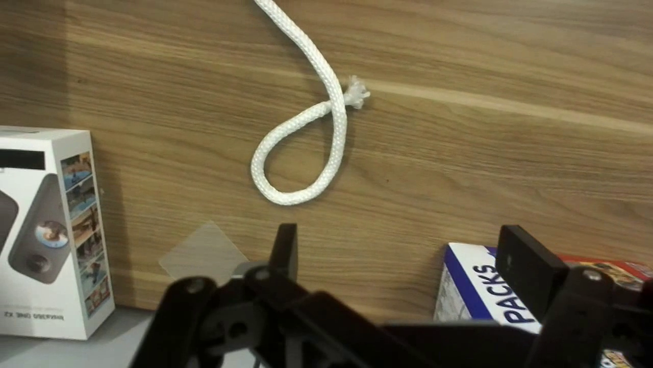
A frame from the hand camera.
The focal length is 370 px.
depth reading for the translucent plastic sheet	46 cm
